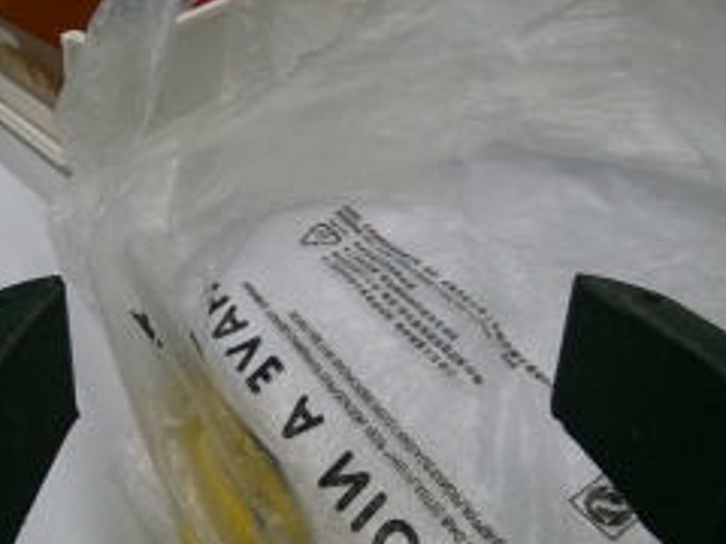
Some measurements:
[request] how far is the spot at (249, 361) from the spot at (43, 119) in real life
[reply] Close to 238 mm.
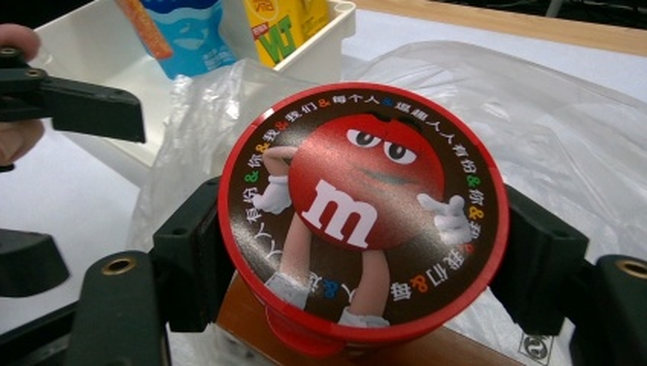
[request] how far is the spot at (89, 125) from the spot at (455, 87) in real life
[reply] Close to 204 mm.
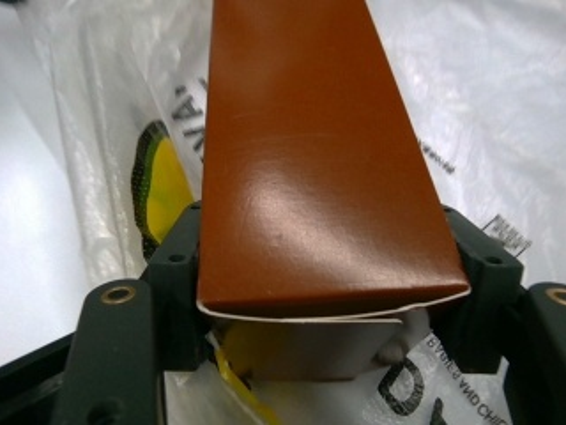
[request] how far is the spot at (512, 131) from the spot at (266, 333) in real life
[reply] Close to 149 mm.
